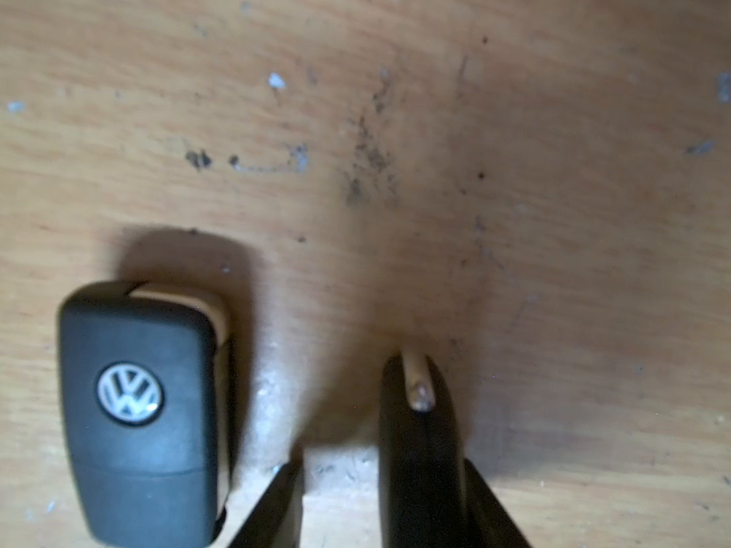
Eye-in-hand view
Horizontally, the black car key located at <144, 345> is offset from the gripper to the left.
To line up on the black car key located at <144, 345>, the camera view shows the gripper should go up.
